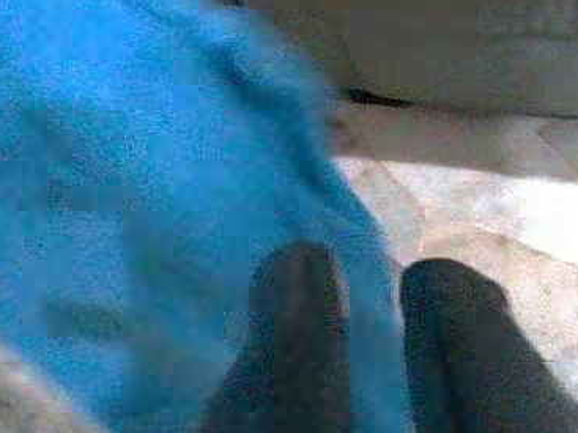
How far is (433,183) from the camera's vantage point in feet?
3.264

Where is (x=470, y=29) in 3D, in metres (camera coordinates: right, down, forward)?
(0.245, -0.253, 0.853)

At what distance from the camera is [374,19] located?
915mm

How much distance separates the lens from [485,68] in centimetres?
91.4

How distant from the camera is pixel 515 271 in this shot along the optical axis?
86.4 cm

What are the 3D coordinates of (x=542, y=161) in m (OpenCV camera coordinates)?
(0.392, -0.085, 0.964)

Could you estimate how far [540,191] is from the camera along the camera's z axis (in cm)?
93.2

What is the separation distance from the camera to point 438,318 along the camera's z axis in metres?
0.077

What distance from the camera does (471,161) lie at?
1.000m

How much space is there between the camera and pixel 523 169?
3.161 feet

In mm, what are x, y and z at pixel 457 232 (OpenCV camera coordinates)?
(249, 24, 927)

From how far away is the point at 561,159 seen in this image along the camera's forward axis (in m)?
0.955
